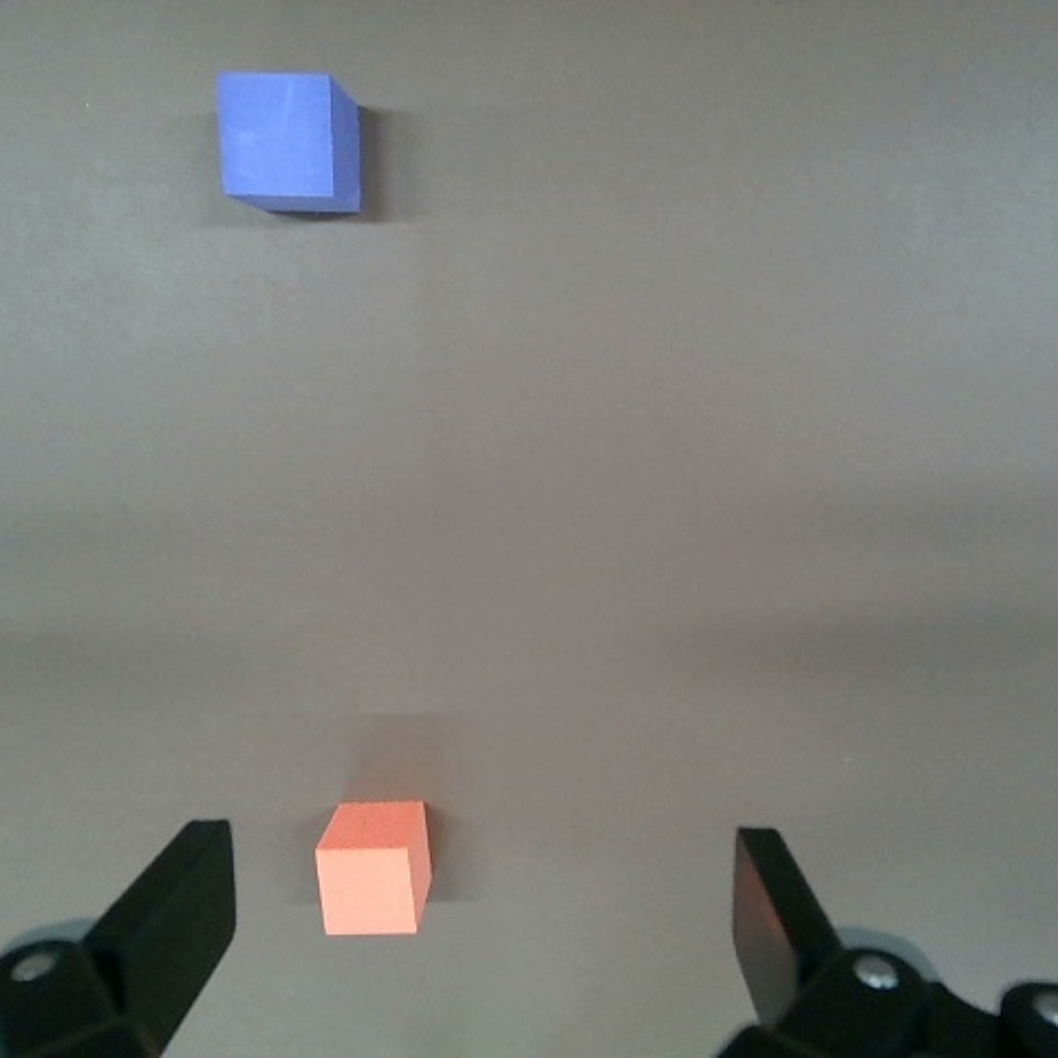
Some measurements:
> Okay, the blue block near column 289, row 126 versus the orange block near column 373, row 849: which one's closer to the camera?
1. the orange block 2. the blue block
2
